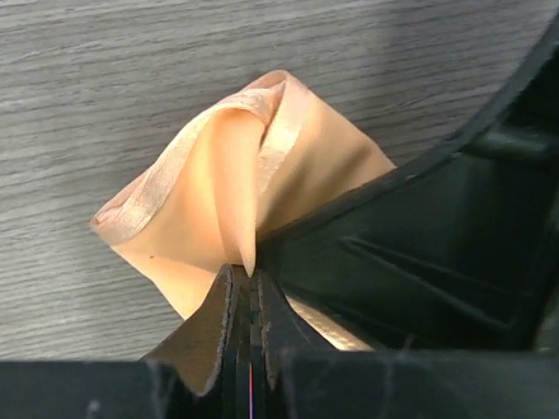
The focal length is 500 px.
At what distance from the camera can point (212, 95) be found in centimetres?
16.5

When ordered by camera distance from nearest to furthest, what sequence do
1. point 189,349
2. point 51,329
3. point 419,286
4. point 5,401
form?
point 5,401
point 189,349
point 419,286
point 51,329

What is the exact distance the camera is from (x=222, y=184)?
0.459 ft

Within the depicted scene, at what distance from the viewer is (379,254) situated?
0.430 ft

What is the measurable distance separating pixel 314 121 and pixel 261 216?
31 millimetres

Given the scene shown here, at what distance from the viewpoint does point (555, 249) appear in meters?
0.095

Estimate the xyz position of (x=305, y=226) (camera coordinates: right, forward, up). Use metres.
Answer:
(0.007, 0.140, -0.005)

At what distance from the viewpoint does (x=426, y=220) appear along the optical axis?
4.80 inches

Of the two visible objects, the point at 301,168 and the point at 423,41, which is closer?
the point at 301,168

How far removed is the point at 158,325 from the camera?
0.570 feet

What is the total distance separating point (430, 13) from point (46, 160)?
13.7cm

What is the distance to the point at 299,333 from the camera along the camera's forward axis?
94 millimetres

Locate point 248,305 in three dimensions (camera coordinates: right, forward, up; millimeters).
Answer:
(-8, 123, -24)

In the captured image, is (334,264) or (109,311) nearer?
(334,264)

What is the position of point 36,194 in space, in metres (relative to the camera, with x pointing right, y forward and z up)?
(-0.081, 0.162, 0.005)

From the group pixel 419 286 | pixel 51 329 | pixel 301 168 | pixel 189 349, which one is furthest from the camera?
pixel 51 329

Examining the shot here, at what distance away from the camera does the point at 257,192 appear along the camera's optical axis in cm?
14.1

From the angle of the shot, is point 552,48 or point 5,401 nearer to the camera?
point 5,401

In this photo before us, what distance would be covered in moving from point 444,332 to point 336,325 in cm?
3.2

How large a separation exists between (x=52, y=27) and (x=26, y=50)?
0.011m

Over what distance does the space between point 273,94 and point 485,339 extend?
8.3cm

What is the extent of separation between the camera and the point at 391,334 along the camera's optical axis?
13.4 cm

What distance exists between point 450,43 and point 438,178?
0.257 feet
